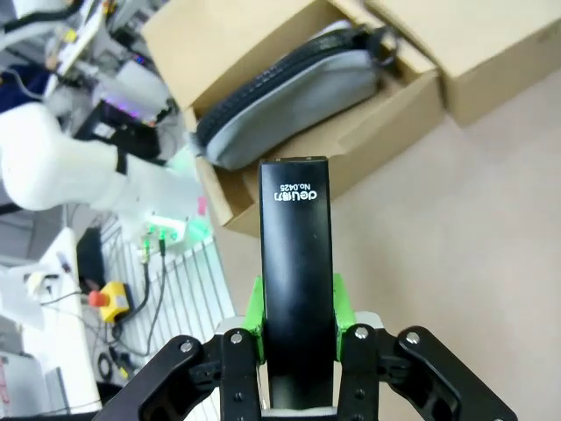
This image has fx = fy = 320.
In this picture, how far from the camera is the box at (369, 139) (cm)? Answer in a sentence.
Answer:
The distance between the lens and the box at (369, 139) is 27.1 cm.
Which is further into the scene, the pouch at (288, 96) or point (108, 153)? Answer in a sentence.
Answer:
When the pouch at (288, 96) and point (108, 153) are compared by camera distance, the farther is point (108, 153).
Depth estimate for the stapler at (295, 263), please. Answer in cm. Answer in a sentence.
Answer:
Measured from the camera, the stapler at (295, 263) is 12.1 cm away.
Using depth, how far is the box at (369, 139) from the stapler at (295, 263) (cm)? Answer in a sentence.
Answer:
The distance from the box at (369, 139) to the stapler at (295, 263) is 18.7 cm.
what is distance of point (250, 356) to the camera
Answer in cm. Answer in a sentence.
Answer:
In this image, the depth of point (250, 356) is roughly 9.9 cm.
